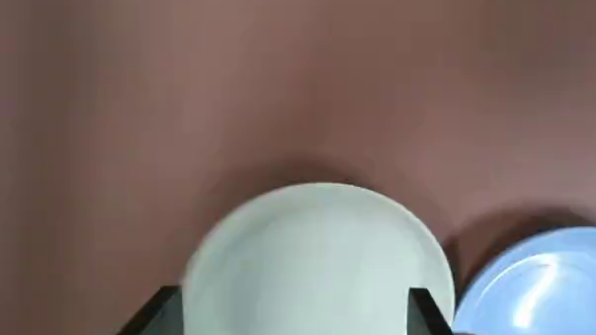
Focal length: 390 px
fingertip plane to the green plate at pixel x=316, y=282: 14.2 cm.
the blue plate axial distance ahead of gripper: 16.0 cm.
